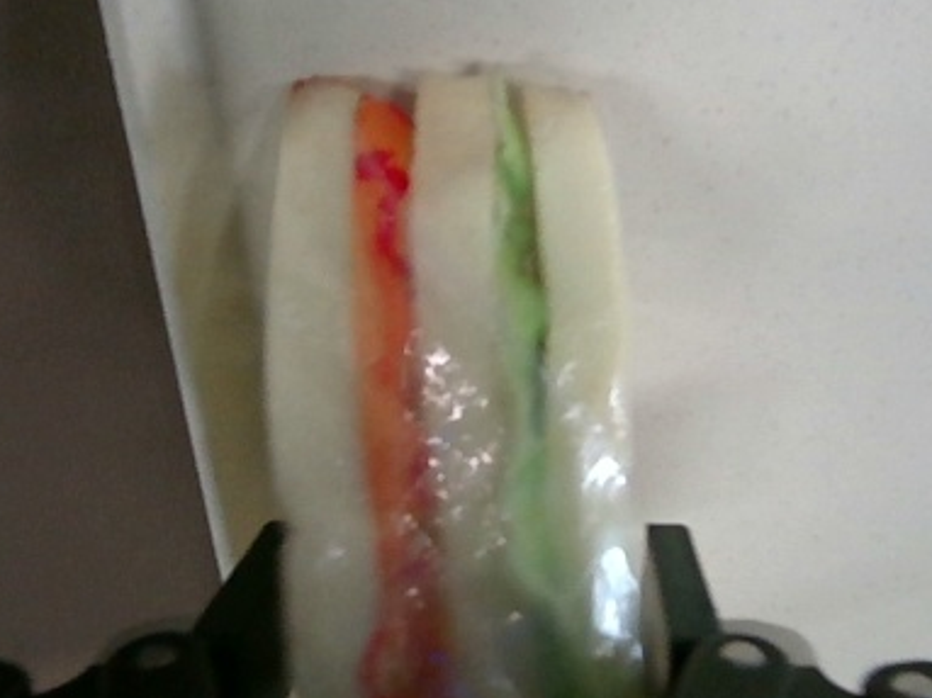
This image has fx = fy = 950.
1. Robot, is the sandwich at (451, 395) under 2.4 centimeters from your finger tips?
nope
